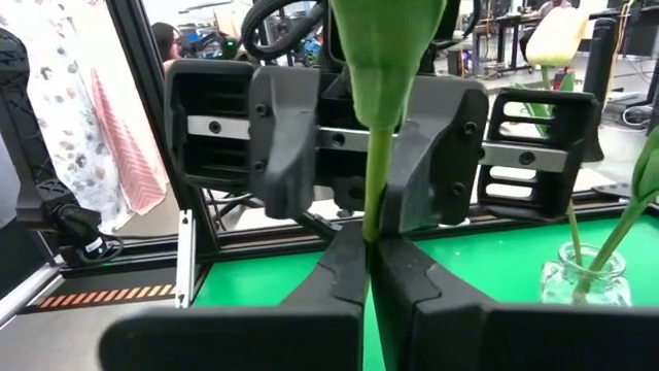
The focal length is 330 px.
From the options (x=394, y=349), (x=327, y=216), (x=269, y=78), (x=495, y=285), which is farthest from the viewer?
(x=327, y=216)

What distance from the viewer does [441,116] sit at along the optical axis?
124 mm

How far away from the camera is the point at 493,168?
0.160 m

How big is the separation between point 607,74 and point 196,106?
3069 millimetres

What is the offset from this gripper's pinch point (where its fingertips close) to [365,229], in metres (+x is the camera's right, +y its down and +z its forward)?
(0.000, -0.006, -0.014)

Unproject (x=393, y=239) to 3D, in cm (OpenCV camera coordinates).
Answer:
(1.7, 1.5, 8.9)

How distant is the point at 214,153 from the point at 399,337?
134mm

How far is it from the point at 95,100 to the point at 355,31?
324.0 centimetres

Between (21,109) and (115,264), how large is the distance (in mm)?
300

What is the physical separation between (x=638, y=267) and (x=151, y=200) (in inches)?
133.04

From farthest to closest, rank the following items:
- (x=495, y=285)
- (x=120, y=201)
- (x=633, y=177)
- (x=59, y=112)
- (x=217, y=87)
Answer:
1. (x=120, y=201)
2. (x=59, y=112)
3. (x=495, y=285)
4. (x=633, y=177)
5. (x=217, y=87)

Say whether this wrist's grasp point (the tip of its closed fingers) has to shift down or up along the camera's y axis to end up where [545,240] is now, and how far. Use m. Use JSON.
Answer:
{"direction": "down", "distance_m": 0.069}

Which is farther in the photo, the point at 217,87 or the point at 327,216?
the point at 327,216

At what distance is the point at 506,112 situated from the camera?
0.154 m

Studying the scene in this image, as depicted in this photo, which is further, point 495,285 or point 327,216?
point 327,216

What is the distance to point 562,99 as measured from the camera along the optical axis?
14.4cm

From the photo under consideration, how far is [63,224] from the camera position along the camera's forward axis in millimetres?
584

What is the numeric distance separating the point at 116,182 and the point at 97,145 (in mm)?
367

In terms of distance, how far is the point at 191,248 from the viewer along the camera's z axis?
55.5 cm

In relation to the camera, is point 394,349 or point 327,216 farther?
point 327,216

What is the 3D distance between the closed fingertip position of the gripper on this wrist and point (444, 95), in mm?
64

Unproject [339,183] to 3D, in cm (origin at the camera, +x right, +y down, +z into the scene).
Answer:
(0.5, 0.0, 16.8)

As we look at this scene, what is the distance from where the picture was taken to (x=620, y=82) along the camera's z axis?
3443mm

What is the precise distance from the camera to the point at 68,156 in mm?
2367

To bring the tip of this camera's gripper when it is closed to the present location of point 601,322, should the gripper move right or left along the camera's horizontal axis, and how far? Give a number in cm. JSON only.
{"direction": "right", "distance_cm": 1.7}

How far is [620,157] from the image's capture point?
7.972 ft

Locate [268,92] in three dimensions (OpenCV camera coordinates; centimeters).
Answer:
(-2.5, -3.8, 13.9)
